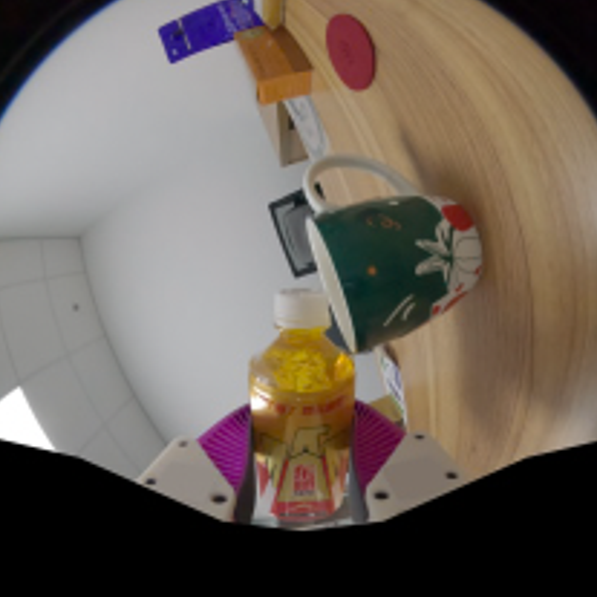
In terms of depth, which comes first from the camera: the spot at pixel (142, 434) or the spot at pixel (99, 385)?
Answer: The spot at pixel (99, 385).
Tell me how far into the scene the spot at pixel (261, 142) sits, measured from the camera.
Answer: 1.47 metres.
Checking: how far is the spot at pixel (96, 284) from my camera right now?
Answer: 1.58 metres.
